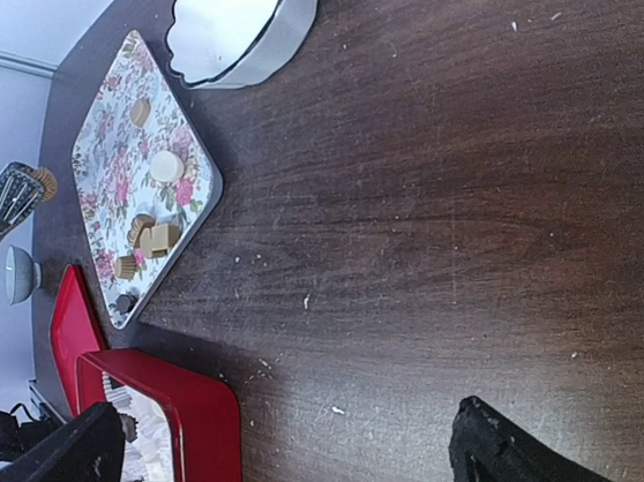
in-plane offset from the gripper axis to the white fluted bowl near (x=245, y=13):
left: 0.031 m / up: 0.126 m
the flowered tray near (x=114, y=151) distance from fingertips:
0.412 m
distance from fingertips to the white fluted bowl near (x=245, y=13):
0.301 m
